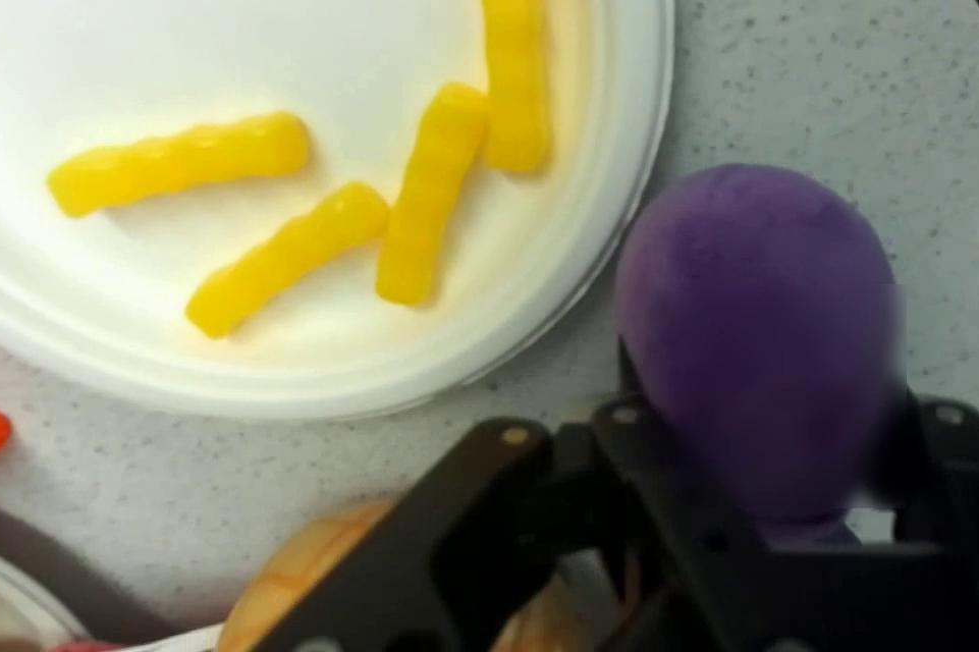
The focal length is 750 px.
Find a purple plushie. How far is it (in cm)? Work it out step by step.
Location: (756, 285)
Endpoints: (629, 362), (900, 348)
Apparent span = sqrt((900 - 629)^2 + (362 - 348)^2) = 271 px
Physical span ≈ 5.3 cm
Depth = focal length * physical span / apparent span = 750 * 5.3 / 271 = 14.7 cm
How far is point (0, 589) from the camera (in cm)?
20.6
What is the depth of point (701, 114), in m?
0.166
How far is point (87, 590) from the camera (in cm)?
23.3
